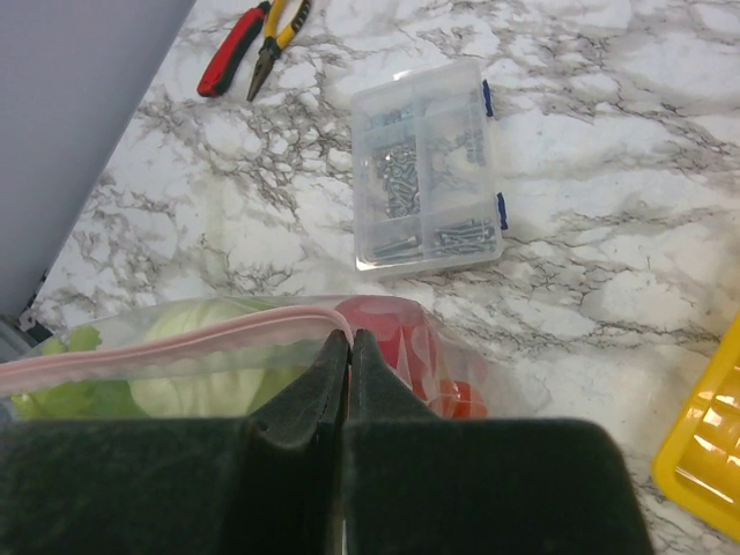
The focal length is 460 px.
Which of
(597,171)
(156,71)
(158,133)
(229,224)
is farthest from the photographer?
(156,71)

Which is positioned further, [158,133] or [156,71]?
[156,71]

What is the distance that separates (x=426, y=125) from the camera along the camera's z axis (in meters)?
0.465

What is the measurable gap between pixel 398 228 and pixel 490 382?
17.0 cm

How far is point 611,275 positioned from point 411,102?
0.831 feet

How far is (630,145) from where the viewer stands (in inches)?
15.74

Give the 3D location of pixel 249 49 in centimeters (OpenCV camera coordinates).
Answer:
(-17.1, -31.8, 62.0)

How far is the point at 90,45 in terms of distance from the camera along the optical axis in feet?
2.135

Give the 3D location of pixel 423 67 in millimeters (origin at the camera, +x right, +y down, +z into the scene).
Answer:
(57, -238, 506)

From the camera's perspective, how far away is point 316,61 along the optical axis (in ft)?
1.864

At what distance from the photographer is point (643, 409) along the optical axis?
0.348 m

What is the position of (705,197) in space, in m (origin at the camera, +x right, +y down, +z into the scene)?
(0.273, -0.068, 0.368)

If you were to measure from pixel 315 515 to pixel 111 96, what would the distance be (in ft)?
2.679

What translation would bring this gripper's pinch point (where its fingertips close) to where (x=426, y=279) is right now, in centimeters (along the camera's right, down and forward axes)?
(5.7, -2.0, 29.3)

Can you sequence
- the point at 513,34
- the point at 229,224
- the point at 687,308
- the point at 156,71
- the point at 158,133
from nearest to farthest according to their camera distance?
the point at 687,308, the point at 513,34, the point at 229,224, the point at 158,133, the point at 156,71

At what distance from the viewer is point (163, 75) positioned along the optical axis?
26.78 inches

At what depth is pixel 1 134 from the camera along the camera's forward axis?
606 millimetres

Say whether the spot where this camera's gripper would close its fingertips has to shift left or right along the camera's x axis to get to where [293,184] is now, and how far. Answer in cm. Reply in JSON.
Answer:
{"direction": "left", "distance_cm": 8.8}

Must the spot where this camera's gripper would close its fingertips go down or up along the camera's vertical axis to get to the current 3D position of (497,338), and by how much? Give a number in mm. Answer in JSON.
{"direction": "down", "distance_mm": 32}

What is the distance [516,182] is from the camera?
431 millimetres

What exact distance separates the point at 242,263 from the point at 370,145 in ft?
0.660

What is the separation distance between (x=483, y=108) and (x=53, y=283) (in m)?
0.641

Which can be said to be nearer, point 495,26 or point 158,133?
point 495,26

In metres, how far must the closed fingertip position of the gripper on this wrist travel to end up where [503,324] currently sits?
0.283

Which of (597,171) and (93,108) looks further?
(93,108)

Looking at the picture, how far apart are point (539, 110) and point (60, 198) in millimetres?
694

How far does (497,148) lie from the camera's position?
0.447 metres
